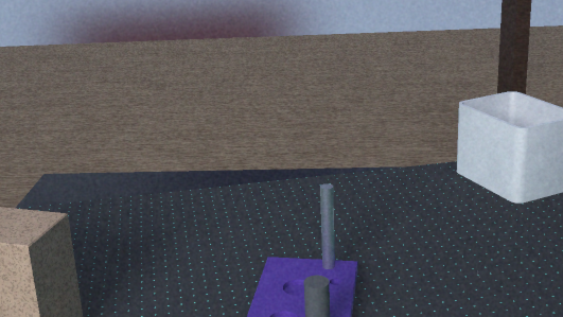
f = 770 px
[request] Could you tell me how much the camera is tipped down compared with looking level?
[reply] ~22 deg.
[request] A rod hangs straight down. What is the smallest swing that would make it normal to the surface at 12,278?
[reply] ~90 deg.
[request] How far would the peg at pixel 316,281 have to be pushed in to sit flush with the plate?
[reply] ~3.5 centimetres.
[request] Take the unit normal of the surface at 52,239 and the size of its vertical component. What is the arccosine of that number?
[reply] ~90 deg.
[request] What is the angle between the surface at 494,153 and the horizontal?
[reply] ~90 deg.
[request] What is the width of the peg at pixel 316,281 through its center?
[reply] ~1.5 centimetres.
